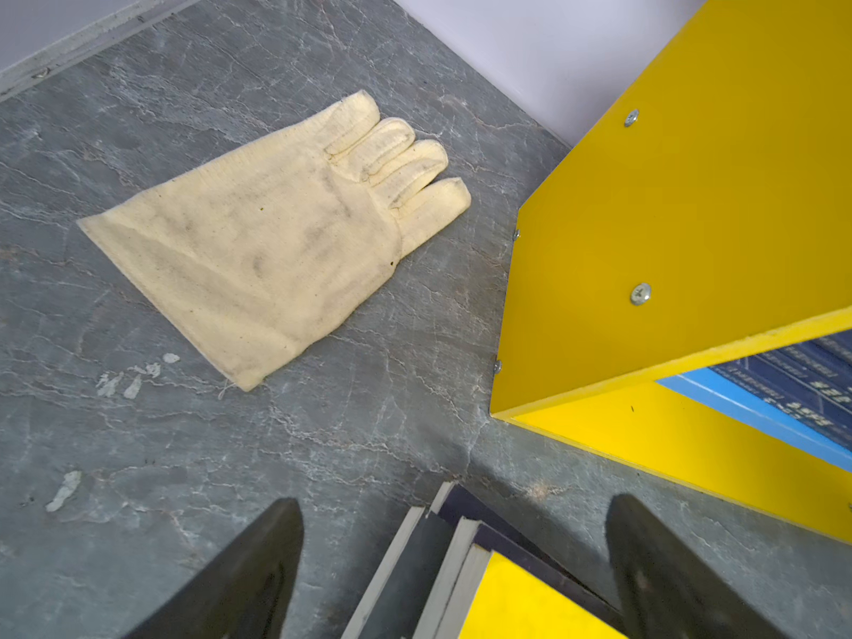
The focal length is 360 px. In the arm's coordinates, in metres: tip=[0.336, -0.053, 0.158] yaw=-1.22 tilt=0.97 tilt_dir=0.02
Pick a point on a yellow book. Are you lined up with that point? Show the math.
Yellow book: pixel (521, 608)
Where the gripper would land if it went straight down: (338, 506)
Offset right in the image ≈ 0.073 m
Offset up in the image ≈ -0.039 m
Image right, in the arm's axes = (cos(yaw), sin(yaw)) = (cos(-1.22), sin(-1.22)) = (0.344, -0.939)
Image up, in the arm's axes = (-sin(yaw), cos(yaw)) = (0.939, 0.344)
Move = offset right · image right + offset up · image up = 0.073 · (0.344, -0.939) + (-0.039) · (0.939, 0.344) = (-0.012, -0.082) m
New position = tip + move = (0.336, -0.053) + (-0.012, -0.082) = (0.324, -0.135) m
Distance to move = √((-0.012)² + (-0.082)²) = 0.083 m
Lined up (within 0.02 m)? 0.083 ≥ 0.02, so no
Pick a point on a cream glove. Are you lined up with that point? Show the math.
Cream glove: pixel (272, 248)
Where the gripper would land if it went straight down: (338, 506)
Offset right in the image ≈ -0.063 m
Offset up in the image ≈ 0.149 m
Image right, in the arm's axes = (cos(yaw), sin(yaw)) = (cos(-1.22), sin(-1.22)) = (0.344, -0.939)
Image up, in the arm's axes = (-sin(yaw), cos(yaw)) = (0.939, 0.344)
Move = offset right · image right + offset up · image up = -0.063 · (0.344, -0.939) + 0.149 · (0.939, 0.344) = (0.118, 0.110) m
New position = tip + move = (0.336, -0.053) + (0.118, 0.110) = (0.454, 0.057) m
Distance to move = √(0.118² + 0.110²) = 0.161 m
Lined up (within 0.02 m)? 0.161 ≥ 0.02, so no
